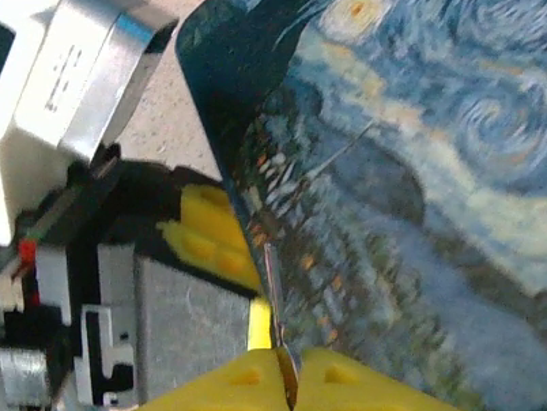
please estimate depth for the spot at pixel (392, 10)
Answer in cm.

About 14.9 centimetres.

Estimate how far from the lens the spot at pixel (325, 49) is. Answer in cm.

About 16.0 centimetres.

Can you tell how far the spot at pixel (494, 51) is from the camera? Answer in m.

About 0.128 metres.

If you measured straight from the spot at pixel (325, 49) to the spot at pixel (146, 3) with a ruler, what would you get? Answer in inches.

About 2.2 inches.

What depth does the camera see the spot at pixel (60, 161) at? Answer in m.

About 0.174 metres.

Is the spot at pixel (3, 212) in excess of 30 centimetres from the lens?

No.

